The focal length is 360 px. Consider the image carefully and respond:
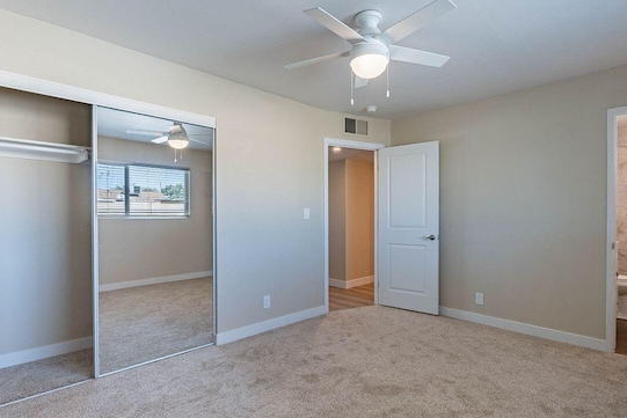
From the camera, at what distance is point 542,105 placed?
11.8 ft

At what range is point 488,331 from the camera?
3701mm

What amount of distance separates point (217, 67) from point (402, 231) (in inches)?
114

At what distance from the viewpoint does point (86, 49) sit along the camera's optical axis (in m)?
2.69

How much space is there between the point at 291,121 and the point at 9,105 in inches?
97.6

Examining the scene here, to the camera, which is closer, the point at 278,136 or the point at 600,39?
the point at 600,39

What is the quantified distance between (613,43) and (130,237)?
412 cm

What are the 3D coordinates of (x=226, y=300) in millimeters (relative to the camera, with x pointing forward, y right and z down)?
(3479, -842, 892)

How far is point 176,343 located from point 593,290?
152 inches

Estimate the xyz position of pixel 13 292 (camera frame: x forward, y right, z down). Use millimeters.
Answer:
(2941, -2434, 680)

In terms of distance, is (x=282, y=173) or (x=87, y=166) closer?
(x=87, y=166)

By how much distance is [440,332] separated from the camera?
3.67m

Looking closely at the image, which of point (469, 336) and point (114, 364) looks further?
point (469, 336)

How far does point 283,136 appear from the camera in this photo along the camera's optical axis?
159 inches

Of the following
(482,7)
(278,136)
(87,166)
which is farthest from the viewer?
(278,136)

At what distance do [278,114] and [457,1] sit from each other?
2.19 metres

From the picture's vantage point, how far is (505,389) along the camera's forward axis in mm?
2445

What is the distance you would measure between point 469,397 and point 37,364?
3.34 meters

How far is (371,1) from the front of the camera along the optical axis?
2.20 metres

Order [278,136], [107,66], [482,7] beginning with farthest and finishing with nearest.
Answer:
[278,136]
[107,66]
[482,7]

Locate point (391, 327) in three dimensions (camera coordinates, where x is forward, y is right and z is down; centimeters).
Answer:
(388, 85, 130)

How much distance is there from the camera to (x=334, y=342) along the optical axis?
3415mm

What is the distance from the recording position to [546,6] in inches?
89.0
